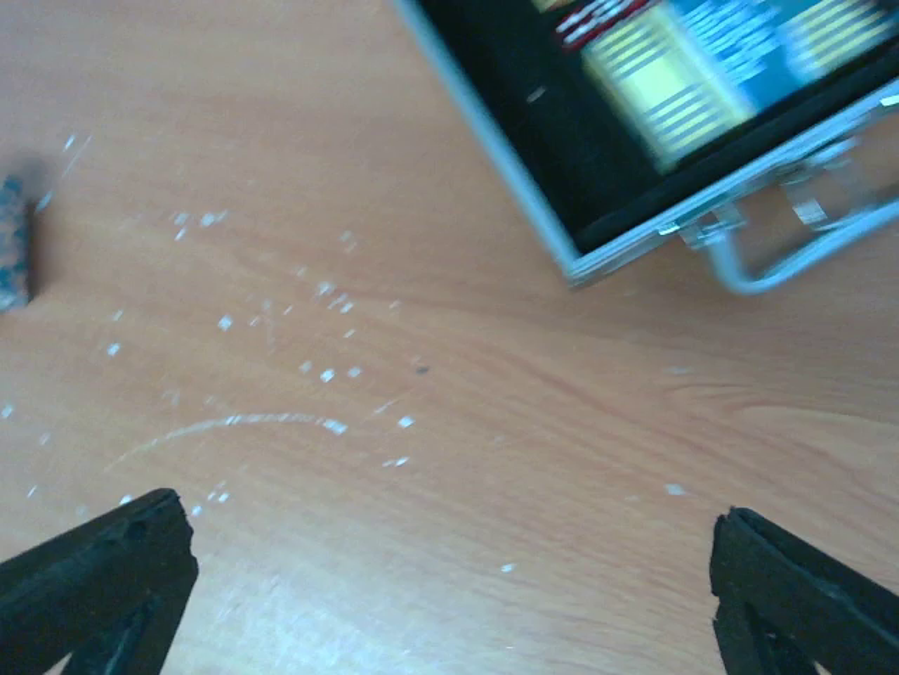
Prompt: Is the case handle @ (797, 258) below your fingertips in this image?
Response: No.

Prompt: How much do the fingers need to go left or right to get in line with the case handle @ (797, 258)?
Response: 5.4 in right.

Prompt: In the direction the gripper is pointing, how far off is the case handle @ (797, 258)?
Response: 5.5 in.

